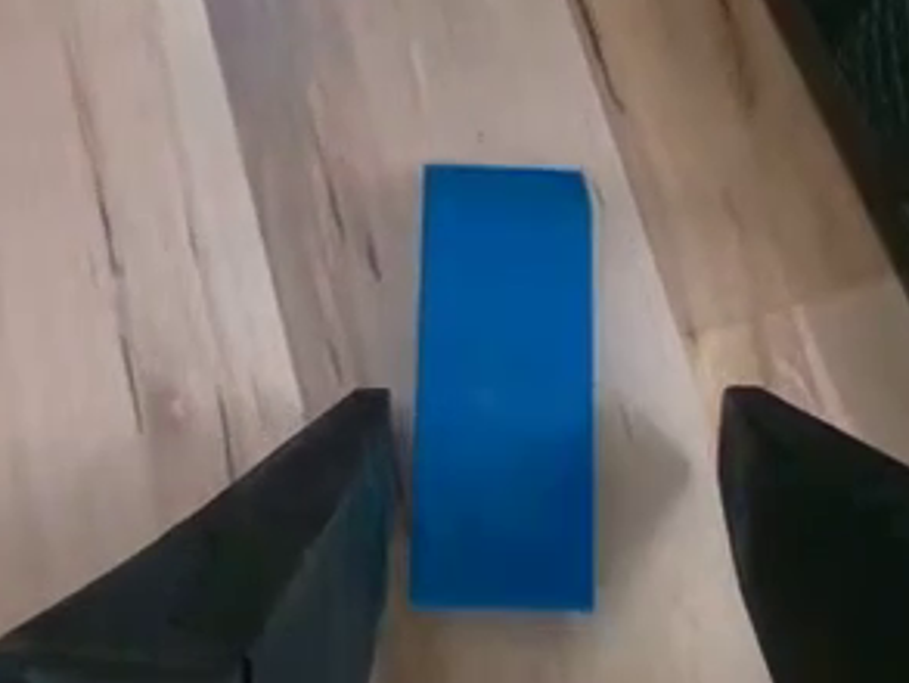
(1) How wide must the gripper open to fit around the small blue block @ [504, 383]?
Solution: 1.8 centimetres.
